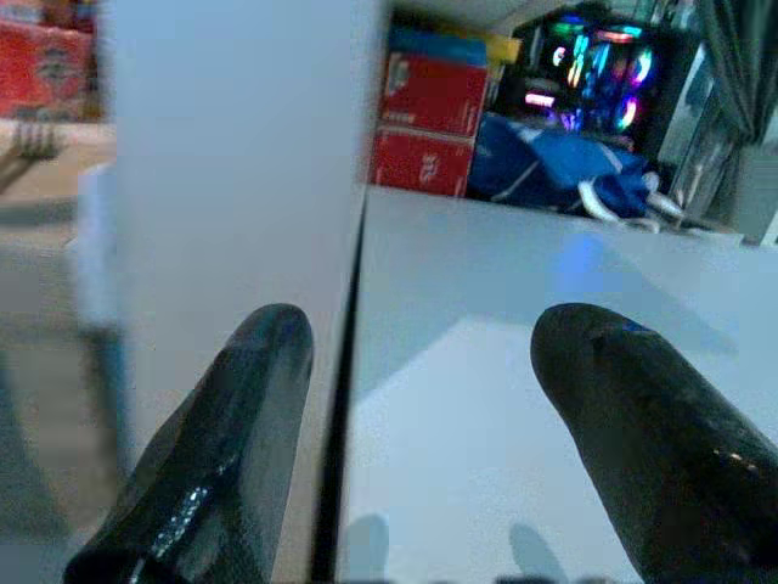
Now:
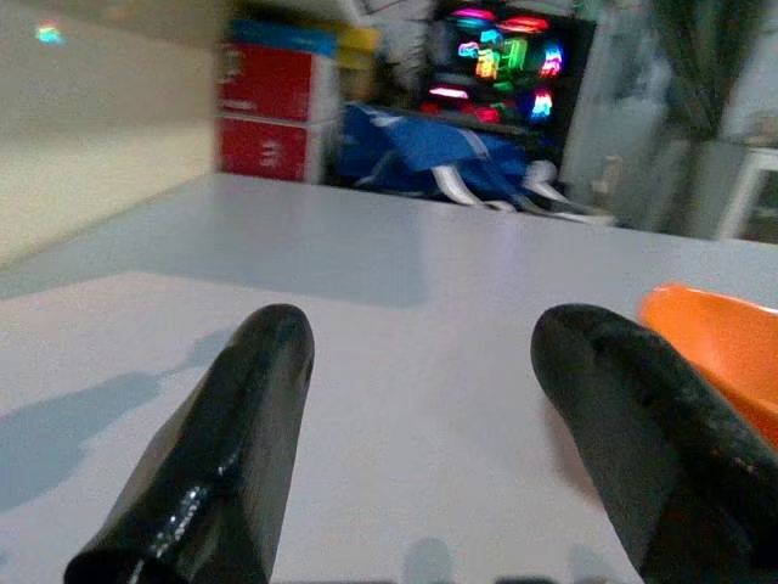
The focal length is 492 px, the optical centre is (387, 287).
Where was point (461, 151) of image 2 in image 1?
[601, 166]
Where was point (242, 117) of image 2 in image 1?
[405, 130]
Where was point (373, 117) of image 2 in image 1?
[519, 130]
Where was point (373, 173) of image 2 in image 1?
[513, 187]
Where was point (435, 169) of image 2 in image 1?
[580, 185]
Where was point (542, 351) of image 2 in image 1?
on the gripper
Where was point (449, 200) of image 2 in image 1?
[587, 215]
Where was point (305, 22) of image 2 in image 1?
[450, 31]
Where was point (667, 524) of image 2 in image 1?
on the gripper
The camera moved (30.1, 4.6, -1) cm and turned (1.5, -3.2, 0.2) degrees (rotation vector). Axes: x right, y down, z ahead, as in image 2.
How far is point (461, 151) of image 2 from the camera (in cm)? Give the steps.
Match in image 1: (601, 166)
Lens distortion: small
With the camera's turn undone = (601, 166) rotated by (-1.5, 3.2, -0.2) degrees = (633, 176)
Disparity in x = 633 - 461 = 172 px
Pixels from centre = 633 - 387 = 246 px
Depth = (focal length × move right - pixels from centre × move ahead) / disparity = (492 × 30.1 - 246 × (-1)) / 172 = (14809.2 - (-246)) / 172 = 15055.2 / 172 = 87.5 cm
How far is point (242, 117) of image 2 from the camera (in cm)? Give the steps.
Match in image 1: (405, 130)
Lens distortion: small
With the camera's turn undone = (405, 130) rotated by (-1.5, 3.2, -0.2) degrees = (432, 143)
Disparity in x = 432 - 242 = 190 px
Pixels from centre = 432 - 387 = 45 px
Depth = (focal length × move right - pixels from centre × move ahead) / disparity = (492 × 30.1 - 45 × (-1)) / 190 = (14809.2 - (-45)) / 190 = 14854.2 / 190 = 78.2 cm
